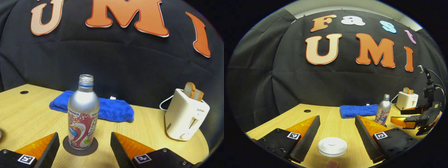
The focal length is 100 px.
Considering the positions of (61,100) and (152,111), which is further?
(152,111)

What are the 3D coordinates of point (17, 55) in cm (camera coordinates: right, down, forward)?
(-62.8, -25.3, 45.1)

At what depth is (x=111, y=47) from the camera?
395mm

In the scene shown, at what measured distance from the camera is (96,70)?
1.448ft

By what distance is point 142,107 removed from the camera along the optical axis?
48.2 centimetres

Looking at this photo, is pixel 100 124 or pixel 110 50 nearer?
pixel 100 124

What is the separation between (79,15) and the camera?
1.117 feet

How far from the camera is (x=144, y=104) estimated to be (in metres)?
0.486

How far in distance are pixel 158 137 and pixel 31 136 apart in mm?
404

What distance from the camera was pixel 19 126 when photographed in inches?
7.40

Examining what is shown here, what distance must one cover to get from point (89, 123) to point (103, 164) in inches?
5.20

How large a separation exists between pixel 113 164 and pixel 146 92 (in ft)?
1.204

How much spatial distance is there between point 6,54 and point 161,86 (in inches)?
43.34

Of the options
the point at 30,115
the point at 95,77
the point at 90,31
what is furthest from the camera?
the point at 95,77

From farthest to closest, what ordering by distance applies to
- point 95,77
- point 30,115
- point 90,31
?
point 95,77, point 90,31, point 30,115

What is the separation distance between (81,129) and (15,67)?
2.511 feet

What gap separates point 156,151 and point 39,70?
2.098 ft

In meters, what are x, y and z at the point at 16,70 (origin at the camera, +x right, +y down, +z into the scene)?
(-0.681, -0.142, 0.497)

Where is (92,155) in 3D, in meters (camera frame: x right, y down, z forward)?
(-0.032, 0.193, 0.182)

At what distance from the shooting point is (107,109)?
1.210ft

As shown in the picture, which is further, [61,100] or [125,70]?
[125,70]

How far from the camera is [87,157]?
0.572 ft

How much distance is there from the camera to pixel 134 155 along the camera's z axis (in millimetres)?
81
